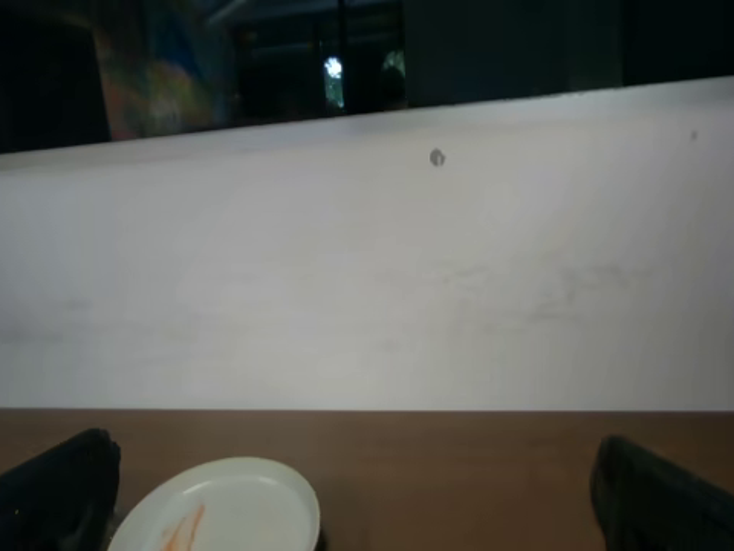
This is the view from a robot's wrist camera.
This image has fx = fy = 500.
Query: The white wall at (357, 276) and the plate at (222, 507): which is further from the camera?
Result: white wall
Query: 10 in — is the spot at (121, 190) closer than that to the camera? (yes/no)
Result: no
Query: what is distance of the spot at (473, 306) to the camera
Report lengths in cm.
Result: 63.4
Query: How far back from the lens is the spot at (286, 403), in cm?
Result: 70.4
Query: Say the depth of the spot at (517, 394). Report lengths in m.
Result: 0.656
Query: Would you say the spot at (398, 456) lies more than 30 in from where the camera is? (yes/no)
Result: no
